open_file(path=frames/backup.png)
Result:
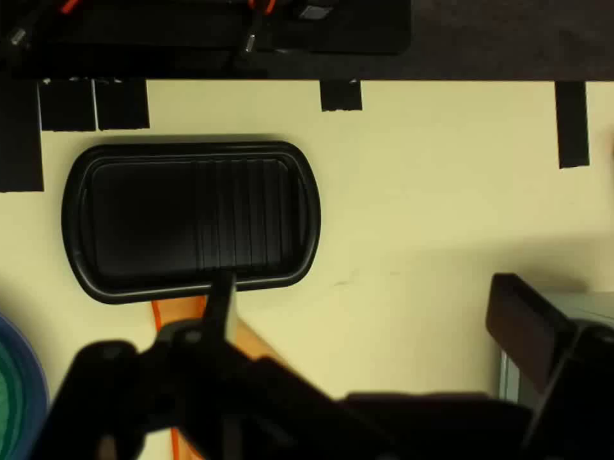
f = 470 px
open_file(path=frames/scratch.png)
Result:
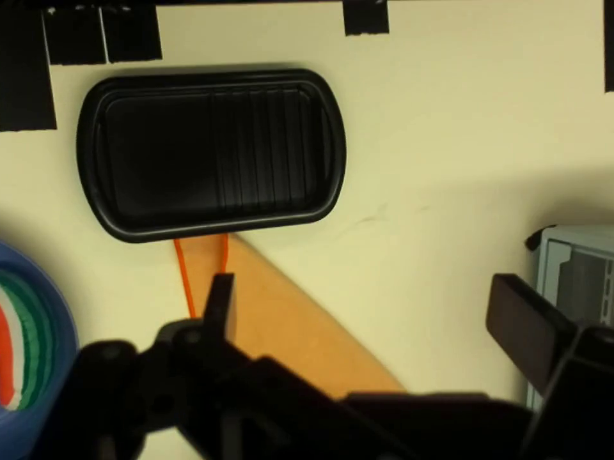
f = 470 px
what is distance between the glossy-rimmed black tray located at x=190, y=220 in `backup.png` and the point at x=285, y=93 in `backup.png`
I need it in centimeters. 17.4
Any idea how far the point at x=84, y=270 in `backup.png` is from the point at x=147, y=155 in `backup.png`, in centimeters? 12.8
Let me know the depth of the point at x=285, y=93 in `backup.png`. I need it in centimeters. 51.6
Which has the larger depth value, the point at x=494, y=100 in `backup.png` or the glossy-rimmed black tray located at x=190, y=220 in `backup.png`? point at x=494, y=100 in `backup.png`
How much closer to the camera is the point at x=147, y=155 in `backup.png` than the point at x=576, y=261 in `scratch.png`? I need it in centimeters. 7.4
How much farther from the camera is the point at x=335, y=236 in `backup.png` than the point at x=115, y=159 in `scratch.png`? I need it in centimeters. 10.9
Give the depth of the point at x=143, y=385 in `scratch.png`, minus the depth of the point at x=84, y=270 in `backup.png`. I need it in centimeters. -33.2
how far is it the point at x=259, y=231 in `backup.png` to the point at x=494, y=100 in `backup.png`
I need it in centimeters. 33.8
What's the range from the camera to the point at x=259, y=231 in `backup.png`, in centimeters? 50.5
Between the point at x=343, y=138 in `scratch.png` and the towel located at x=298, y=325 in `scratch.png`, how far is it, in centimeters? 20.9
